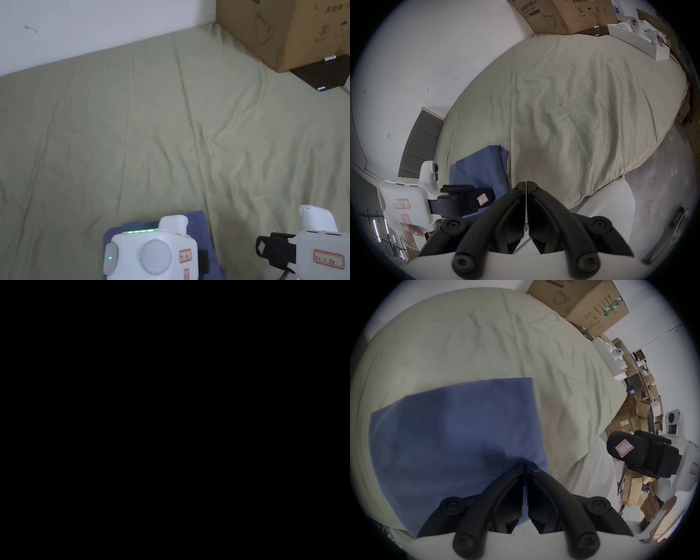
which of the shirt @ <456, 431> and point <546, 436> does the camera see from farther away point <546, 436>
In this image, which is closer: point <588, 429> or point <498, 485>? point <498, 485>
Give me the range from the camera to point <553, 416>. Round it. around 17cm
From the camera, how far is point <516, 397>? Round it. around 15cm
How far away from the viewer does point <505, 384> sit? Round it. around 15cm
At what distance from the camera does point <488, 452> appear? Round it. around 13cm
